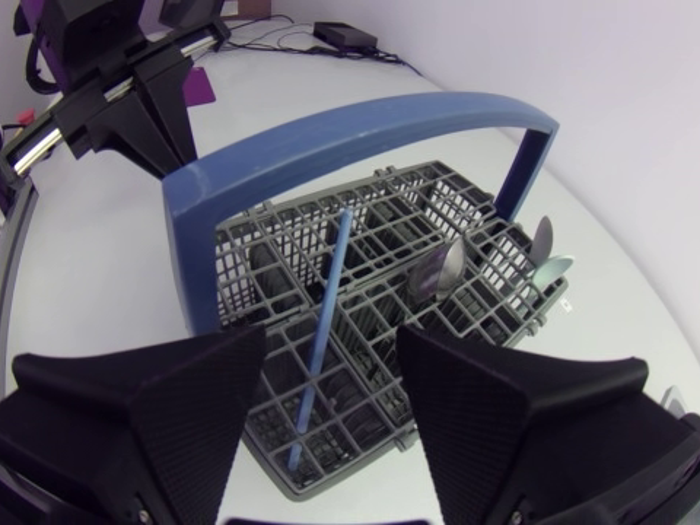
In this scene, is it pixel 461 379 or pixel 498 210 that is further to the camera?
pixel 498 210

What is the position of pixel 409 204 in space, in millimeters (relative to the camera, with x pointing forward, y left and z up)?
(220, -40, 39)

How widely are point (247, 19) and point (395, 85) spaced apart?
1.652m

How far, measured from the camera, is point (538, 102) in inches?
21.35

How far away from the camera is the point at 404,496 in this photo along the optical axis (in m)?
0.201

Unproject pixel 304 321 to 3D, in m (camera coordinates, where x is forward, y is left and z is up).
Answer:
(0.151, 0.021, -0.027)

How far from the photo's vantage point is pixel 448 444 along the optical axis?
77mm

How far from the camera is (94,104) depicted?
0.405ft

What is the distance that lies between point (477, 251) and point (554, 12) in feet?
1.990

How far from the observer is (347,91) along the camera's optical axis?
2.080ft

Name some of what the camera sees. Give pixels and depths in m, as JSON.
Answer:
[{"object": "blue utensil", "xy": [325, 315], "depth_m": 0.138}]

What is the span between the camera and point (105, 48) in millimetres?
121

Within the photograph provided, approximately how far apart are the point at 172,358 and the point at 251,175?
4.6 centimetres

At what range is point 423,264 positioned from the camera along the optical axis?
0.160m

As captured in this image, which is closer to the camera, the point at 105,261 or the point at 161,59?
the point at 161,59

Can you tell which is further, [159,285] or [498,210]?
[159,285]

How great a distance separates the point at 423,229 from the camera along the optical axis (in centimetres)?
21.0

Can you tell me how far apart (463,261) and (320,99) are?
544 mm
